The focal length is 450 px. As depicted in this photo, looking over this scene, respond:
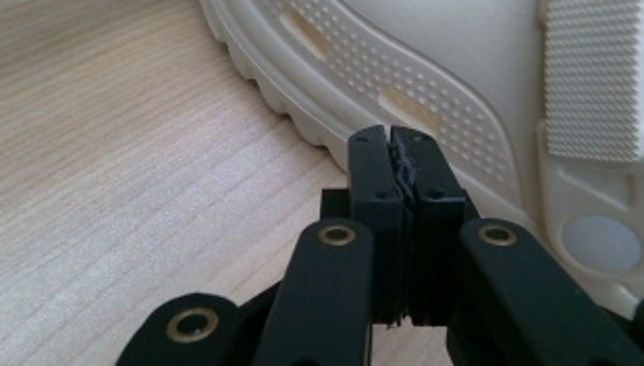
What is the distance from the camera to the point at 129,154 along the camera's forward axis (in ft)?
0.448

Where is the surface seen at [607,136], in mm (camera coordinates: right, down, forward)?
(55, -9, 83)

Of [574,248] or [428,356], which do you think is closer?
[574,248]

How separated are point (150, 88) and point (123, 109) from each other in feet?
0.035

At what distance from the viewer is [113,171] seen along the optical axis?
0.134 meters

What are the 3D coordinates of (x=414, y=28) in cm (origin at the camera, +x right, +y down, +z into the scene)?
(2.2, -3.7, 10.4)

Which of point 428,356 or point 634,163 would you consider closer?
point 634,163

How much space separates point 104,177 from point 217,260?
1.59 inches

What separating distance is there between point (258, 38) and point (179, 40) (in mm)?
35

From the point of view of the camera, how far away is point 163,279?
0.128m

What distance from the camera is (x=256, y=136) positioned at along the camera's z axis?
14.7 centimetres

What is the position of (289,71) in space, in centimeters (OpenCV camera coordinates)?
(-0.9, -3.3, 13.2)

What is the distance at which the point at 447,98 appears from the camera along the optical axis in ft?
0.353

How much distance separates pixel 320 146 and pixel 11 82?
95 millimetres

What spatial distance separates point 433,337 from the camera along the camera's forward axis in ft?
0.458

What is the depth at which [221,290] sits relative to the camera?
0.130 metres

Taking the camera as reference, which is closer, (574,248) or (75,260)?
(574,248)

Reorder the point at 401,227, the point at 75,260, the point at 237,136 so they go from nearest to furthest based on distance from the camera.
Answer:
the point at 401,227, the point at 75,260, the point at 237,136

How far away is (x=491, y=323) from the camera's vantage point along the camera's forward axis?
6.3 centimetres

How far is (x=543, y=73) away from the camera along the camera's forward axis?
9.2 centimetres

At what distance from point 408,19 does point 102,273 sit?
0.339 feet

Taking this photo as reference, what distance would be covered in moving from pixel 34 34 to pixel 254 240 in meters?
0.094

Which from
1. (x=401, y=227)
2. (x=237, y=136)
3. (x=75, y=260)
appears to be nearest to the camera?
(x=401, y=227)
